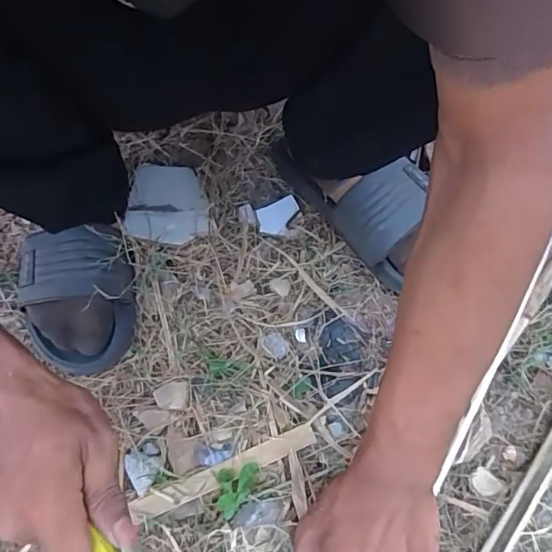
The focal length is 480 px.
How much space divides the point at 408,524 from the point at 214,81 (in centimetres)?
46.9

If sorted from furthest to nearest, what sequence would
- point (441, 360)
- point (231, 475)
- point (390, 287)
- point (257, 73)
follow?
point (257, 73) → point (390, 287) → point (231, 475) → point (441, 360)

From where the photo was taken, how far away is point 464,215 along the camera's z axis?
24.0 cm

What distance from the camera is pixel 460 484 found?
15.08 inches

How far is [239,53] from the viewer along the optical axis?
519mm

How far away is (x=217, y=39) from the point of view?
1.705 feet

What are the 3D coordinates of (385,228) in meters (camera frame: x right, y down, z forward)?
(0.105, -0.046, 0.464)

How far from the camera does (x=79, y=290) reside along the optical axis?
0.431 m

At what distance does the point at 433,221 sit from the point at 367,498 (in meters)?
0.185

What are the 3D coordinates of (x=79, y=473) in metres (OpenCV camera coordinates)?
(-0.107, 0.108, 0.263)

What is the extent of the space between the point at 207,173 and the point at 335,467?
0.337 metres

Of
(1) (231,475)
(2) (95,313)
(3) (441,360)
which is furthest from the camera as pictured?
(2) (95,313)

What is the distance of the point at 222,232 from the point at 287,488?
0.856 ft

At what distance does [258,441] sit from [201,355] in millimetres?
93

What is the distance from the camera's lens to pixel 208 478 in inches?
15.34

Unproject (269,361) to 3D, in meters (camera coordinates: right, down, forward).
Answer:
(-0.006, 0.077, 0.437)

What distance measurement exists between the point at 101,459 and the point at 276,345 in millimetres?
204

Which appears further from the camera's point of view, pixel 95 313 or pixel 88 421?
pixel 95 313

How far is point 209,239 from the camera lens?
0.504m

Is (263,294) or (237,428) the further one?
(263,294)

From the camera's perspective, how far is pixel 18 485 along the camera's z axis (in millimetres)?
251

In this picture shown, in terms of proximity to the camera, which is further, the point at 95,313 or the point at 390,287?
the point at 390,287

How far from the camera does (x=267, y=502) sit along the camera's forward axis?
371 mm
